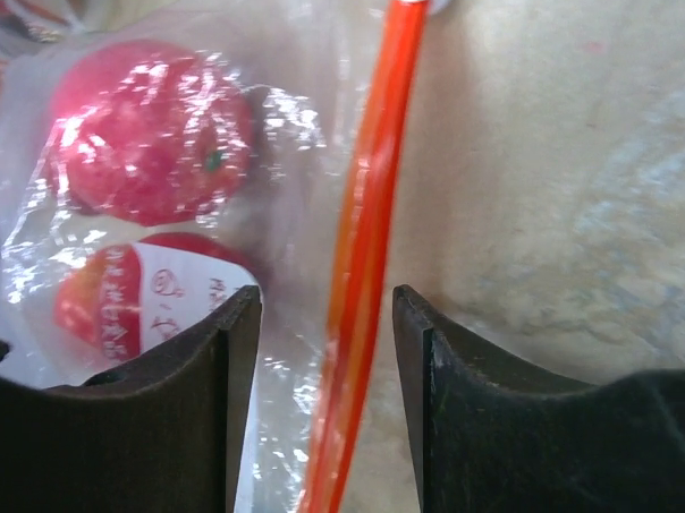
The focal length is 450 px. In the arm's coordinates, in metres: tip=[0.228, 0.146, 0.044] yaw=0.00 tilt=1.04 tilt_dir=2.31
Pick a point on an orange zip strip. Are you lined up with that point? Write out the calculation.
Orange zip strip: at (363, 230)
Where the gripper would land if it went straight down: (352, 287)
Error right in the picture ≈ 0.004 m
Error up in the picture ≈ 0.021 m
Picture right, in the arm's axes = (cos(yaw), sin(yaw)) = (cos(0.00), sin(0.00)) = (1.000, 0.000)
Picture up, in the arm's axes = (-sin(yaw), cos(yaw)) = (0.000, 1.000)
Move = error right × picture right + error up × picture up = 0.004 × (1.000, 0.000) + 0.021 × (0.000, 1.000) = (0.004, 0.021) m
New position = tip + move = (0.228, 0.146) + (0.004, 0.021) = (0.232, 0.167) m
Length of the move = √(0.004² + 0.021²) = 0.021 m
Lined up (within 0.02 m)? 0.021 ≥ 0.02, so no
